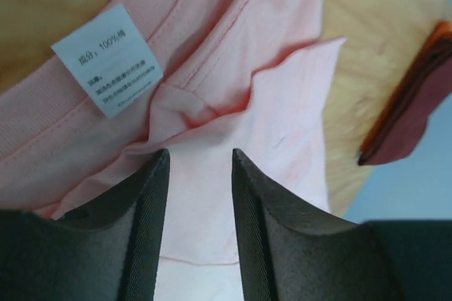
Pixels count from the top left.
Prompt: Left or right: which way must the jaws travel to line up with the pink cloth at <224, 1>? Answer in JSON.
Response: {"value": "right"}

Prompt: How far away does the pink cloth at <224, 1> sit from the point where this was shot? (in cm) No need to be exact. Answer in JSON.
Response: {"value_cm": 13}

